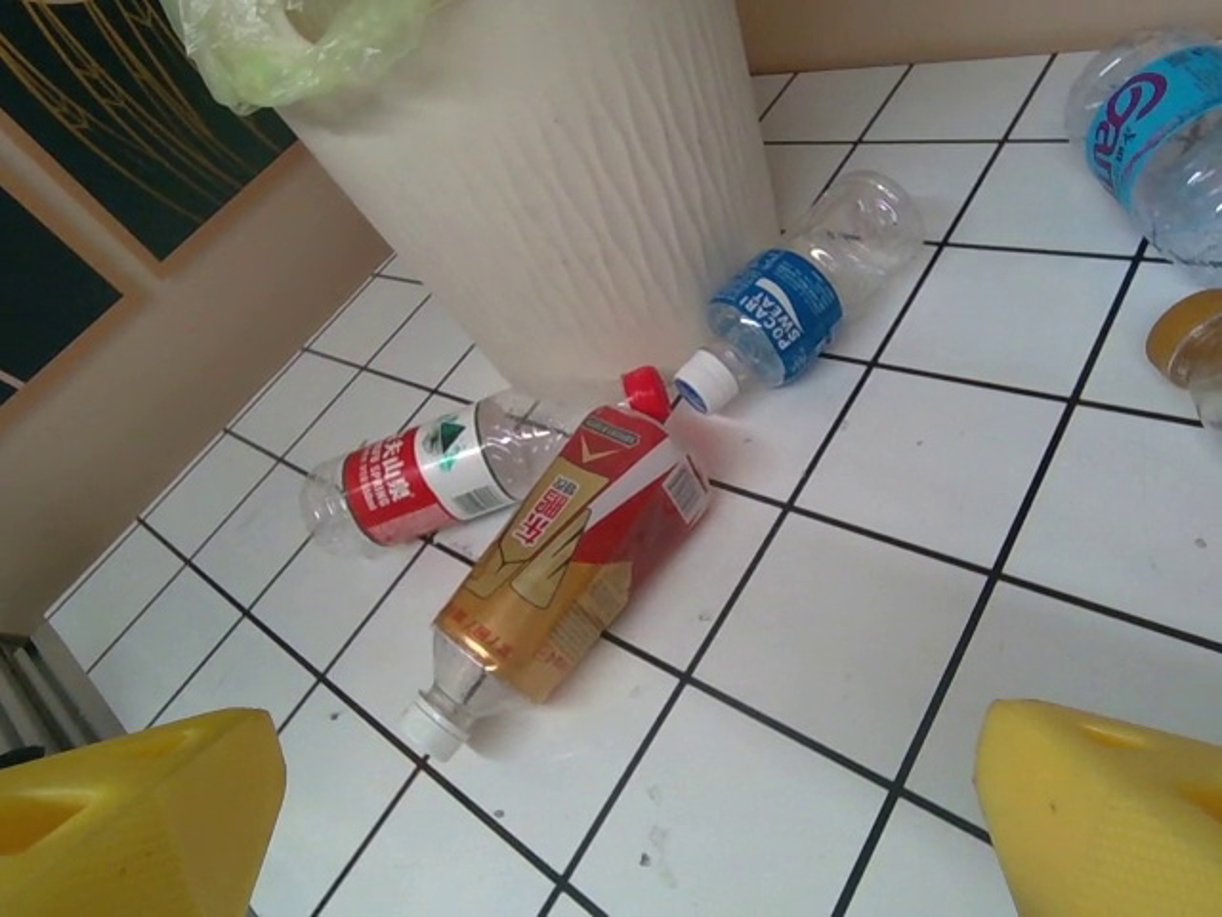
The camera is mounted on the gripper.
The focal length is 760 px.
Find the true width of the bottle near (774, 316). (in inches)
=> 2.2 inches
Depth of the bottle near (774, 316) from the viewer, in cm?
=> 38.7 centimeters
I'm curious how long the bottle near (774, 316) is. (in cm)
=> 16.4 centimeters
